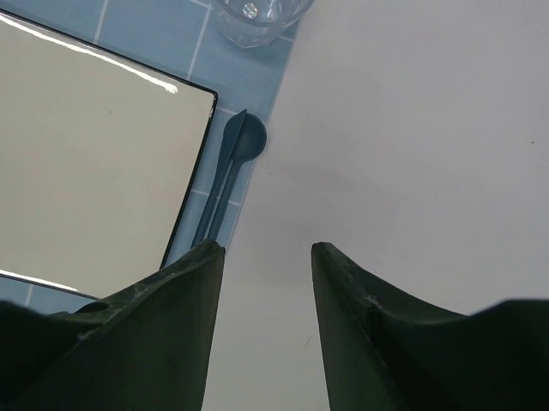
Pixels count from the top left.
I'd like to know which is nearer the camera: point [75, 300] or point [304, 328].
Point [75, 300]
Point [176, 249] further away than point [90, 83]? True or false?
True
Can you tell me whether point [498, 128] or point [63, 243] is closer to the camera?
Point [63, 243]
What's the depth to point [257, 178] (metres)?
0.336m
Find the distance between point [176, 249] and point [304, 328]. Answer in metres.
0.166m
